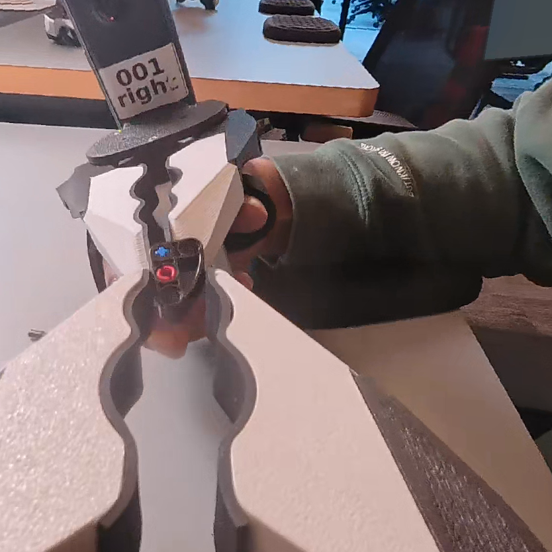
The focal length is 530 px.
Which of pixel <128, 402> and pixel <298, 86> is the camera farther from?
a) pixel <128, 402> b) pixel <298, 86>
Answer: b) pixel <298, 86>
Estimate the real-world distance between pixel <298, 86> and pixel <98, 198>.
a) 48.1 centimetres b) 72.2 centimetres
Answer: a) 48.1 centimetres
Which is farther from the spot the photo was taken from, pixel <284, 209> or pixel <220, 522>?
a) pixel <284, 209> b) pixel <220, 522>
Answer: a) pixel <284, 209>
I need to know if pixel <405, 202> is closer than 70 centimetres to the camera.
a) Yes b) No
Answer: a) Yes
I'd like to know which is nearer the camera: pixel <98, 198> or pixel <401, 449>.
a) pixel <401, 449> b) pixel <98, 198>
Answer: a) pixel <401, 449>
